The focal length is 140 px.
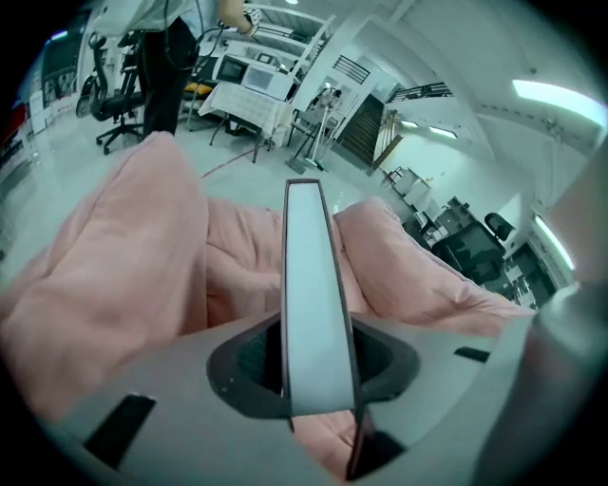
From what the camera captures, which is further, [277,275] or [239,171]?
[239,171]

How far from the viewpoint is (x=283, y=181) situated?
1391 mm

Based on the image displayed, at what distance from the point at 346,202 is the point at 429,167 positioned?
3559 millimetres

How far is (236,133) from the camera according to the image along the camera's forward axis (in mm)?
1532

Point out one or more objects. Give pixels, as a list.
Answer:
- ceiling strip lights (560, 95)

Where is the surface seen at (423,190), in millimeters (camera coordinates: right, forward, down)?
(2989, 2981, -1358)

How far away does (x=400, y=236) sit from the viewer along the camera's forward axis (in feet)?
1.084

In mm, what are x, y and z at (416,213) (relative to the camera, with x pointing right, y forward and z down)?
(2307, 2567, -631)

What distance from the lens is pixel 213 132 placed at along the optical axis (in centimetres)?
135.9

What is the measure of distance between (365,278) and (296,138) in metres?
2.550

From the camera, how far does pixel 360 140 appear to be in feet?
12.352

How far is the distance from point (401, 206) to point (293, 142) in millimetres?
2543

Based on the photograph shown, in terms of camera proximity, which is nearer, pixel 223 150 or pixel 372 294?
pixel 372 294

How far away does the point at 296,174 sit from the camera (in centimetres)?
163.9

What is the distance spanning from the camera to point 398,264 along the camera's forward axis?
30.1 cm

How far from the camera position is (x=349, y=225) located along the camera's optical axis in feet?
1.386

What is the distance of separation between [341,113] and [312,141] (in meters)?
2.335
